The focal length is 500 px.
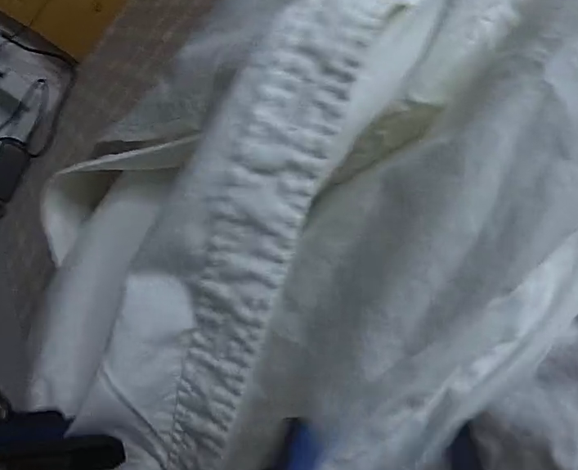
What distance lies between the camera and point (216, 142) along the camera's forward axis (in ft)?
0.403

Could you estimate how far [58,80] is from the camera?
56.8 cm

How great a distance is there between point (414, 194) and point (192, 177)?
0.056 meters

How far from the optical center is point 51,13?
534mm

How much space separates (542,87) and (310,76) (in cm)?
5.7

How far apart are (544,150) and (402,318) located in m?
0.053

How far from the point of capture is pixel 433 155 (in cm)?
12.3

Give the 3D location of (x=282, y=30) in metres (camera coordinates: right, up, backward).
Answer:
(-0.003, 0.050, -0.118)

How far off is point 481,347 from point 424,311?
16 millimetres

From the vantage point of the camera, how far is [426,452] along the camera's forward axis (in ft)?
0.345

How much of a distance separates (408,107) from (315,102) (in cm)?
2.9

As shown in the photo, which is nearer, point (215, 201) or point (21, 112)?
point (215, 201)

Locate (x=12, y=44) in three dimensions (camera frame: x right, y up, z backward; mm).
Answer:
(-347, 241, -523)

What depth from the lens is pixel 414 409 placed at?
105 mm

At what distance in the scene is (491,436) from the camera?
0.391 feet

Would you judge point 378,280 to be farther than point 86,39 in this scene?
No

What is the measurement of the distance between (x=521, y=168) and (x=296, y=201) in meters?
0.054

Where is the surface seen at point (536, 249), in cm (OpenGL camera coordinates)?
(5.6, -0.2, -10.4)

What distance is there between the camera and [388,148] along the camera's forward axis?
0.138 metres

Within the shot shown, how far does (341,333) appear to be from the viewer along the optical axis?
4.98 inches
